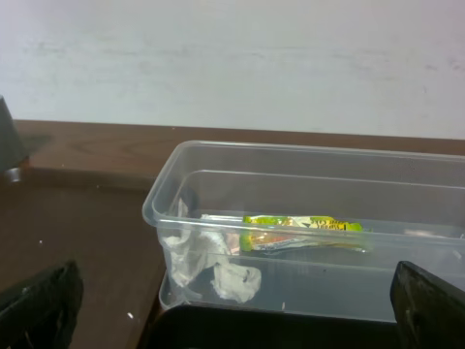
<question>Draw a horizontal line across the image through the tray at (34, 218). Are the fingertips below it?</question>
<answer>Yes.</answer>
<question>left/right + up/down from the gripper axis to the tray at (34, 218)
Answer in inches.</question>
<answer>Move the gripper 9.3 in to the left and 5.2 in down.</answer>
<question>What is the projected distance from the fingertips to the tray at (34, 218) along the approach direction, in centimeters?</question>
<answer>Still 24.1 cm.</answer>
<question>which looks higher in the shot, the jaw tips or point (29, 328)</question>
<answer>The jaw tips are higher in the shot.</answer>
